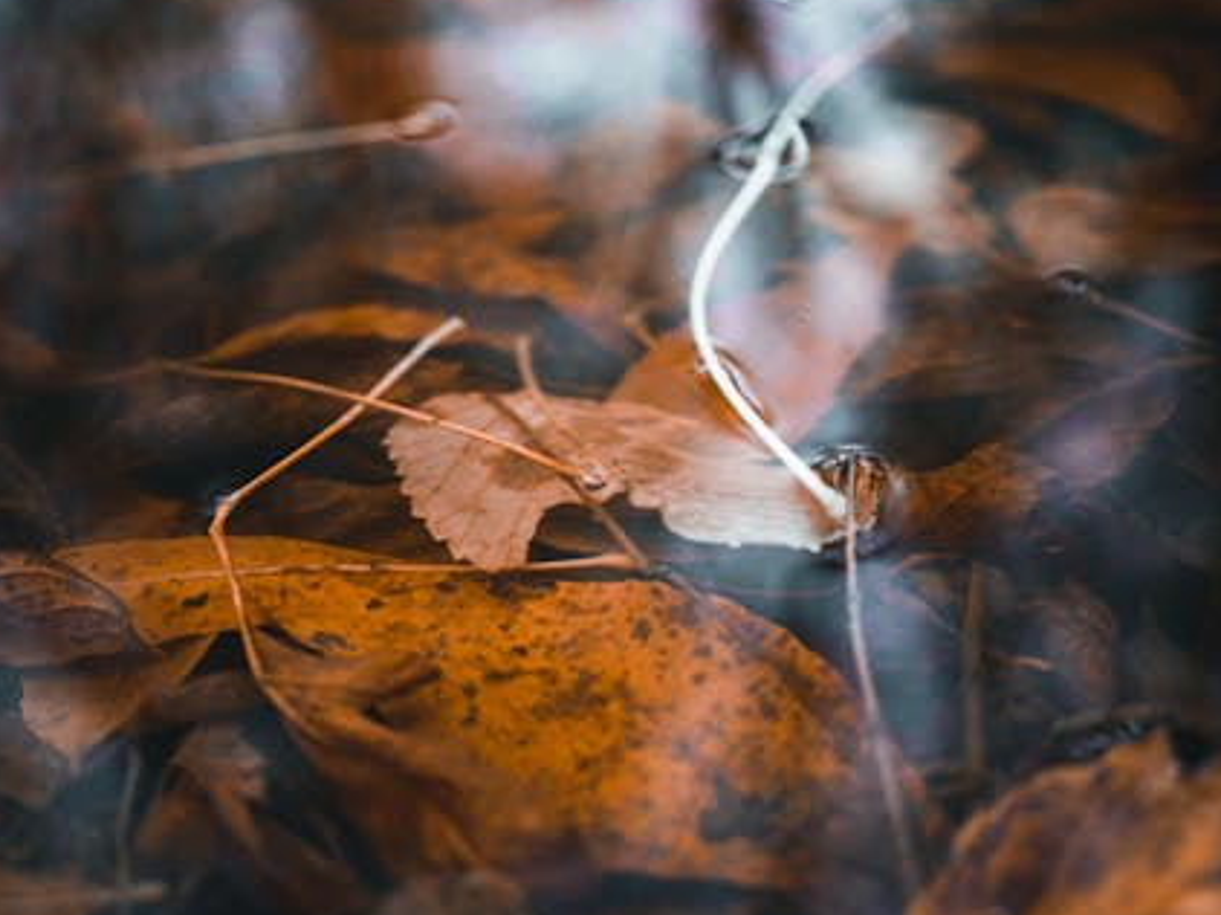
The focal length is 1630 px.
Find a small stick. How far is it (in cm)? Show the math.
Location: (872, 705)
Endpoints: (849, 461), (907, 896)
Apparent size = sqrt((907 - 849)^2 + (896 - 461)^2) = 439 px
True size ≈ 3.6 cm
Distance = focal length * true size / apparent size = 1630 * 3.6 / 439 = 13.4 cm
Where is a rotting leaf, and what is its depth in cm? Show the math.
Location: (533, 707)
Endpoints: (70, 557), (875, 800)
Apparent size = sqrt((875 - 70)^2 + (800 - 557)^2) = 841 px
True size ≈ 7.1 cm
Distance = focal length * true size / apparent size = 1630 * 7.1 / 841 = 13.8 cm
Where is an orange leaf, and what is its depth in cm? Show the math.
Location: (603, 464)
Endpoints: (394, 458), (828, 516)
Apparent size = sqrt((828 - 394)^2 + (516 - 458)^2) = 438 px
True size ≈ 4.2 cm
Distance = focal length * true size / apparent size = 1630 * 4.2 / 438 = 15.6 cm
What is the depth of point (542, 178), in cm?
19.9
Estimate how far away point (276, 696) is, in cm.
14.0
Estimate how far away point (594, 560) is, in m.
0.15
